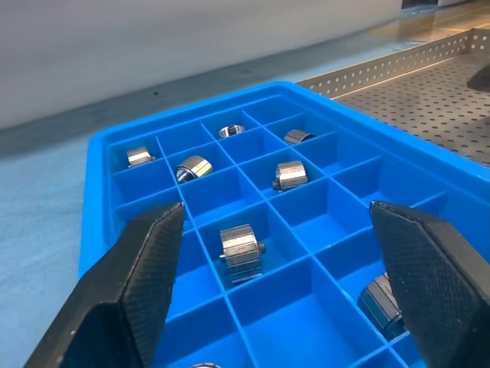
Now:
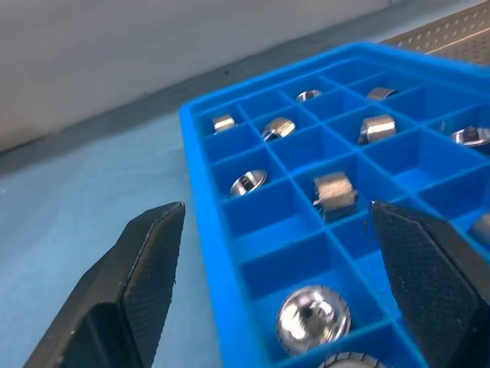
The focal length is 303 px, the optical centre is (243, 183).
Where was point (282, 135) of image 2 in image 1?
[198, 175]
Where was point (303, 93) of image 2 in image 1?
[225, 128]
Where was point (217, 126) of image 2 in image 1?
[131, 160]
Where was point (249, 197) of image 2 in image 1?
hidden
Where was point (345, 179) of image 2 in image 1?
[250, 235]
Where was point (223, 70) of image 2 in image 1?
[153, 91]
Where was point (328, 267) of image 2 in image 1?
[227, 333]
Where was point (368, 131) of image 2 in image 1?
[281, 177]
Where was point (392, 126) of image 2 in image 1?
[303, 174]
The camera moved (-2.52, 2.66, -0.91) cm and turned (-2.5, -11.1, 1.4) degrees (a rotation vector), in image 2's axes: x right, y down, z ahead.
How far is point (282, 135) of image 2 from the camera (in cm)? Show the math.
Same point in image 1: (198, 175)
Lens distortion: small
Corrected for the turn = (198, 175) rotated by (2.5, 11.1, -1.4) degrees = (257, 162)
Parallax in y = 162 - 135 = 27 px
Pixels from centre = 162 - 183 = -21 px
Depth = (focal length * move down - pixels from centre * move ahead) / parallax = (303 * 2.66 - (-21) * (-0.91)) / 27 = (805.98 - 19.11) / 27 = 786.87 / 27 = 29.1 cm
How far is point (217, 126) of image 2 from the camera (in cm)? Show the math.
Same point in image 1: (131, 160)
Lens distortion: small
Corrected for the turn = (131, 160) rotated by (2.5, 11.1, -1.4) degrees = (193, 150)
Parallax in x = 193 - 217 = -24 px
Pixels from centre = 193 - 243 = -50 px
Depth = (focal length * move right - pixels from centre * move ahead) / parallax = (303 * (-2.52) - (-50) * (-0.91)) / (-24) = (-763.56 - 45.5) / (-24) = -809.06 / (-24) = 33.7 cm
